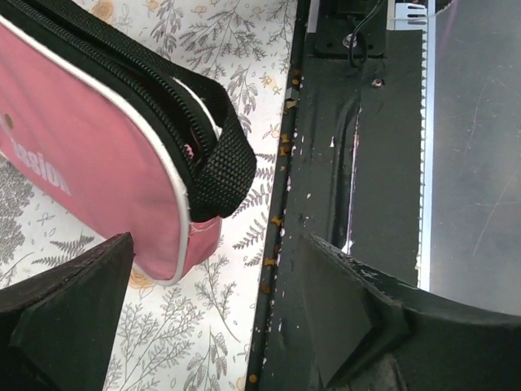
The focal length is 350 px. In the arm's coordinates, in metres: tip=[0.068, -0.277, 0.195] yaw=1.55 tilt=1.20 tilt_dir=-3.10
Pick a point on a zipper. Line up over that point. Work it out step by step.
Zipper: pixel (118, 61)
Going straight down, the gripper lands at: (246, 282)
Error right in the picture ≈ -0.034 m
Error up in the picture ≈ 0.070 m
Picture right, in the arm's axes = (cos(yaw), sin(yaw)) = (cos(1.55), sin(1.55)) = (0.021, 1.000)
Picture up, in the arm's axes = (-sin(yaw), cos(yaw)) = (-1.000, 0.021)
Move = error right × picture right + error up × picture up = -0.034 × (0.021, 1.000) + 0.070 × (-1.000, 0.021) = (-0.071, -0.033) m
Target = tip + move = (0.068, -0.277) + (-0.071, -0.033) = (-0.003, -0.310) m
Length of the move = √((-0.071)² + (-0.033)²) = 0.078 m
Lined up before moving (within 0.02 m)? 0.078 ≥ 0.02, so no
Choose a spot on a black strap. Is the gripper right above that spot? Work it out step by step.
Black strap: pixel (221, 183)
Going straight down, the gripper lands at: (246, 282)
Error right in the picture ≈ 0.008 m (as if seen from straight overhead; perspective puts the point's pixel left of the landing spot)
Error up in the picture ≈ 0.019 m
Picture right, in the arm's axes = (cos(yaw), sin(yaw)) = (cos(1.55), sin(1.55)) = (0.021, 1.000)
Picture up, in the arm's axes = (-sin(yaw), cos(yaw)) = (-1.000, 0.021)
Move = error right × picture right + error up × picture up = 0.008 × (0.021, 1.000) + 0.019 × (-1.000, 0.021) = (-0.019, 0.008) m
Target = tip + move = (0.068, -0.277) + (-0.019, 0.008) = (0.049, -0.269) m
Length of the move = √((-0.019)² + 0.008²) = 0.021 m
Lined up (within 0.02 m)? 0.021 ≥ 0.02, so no
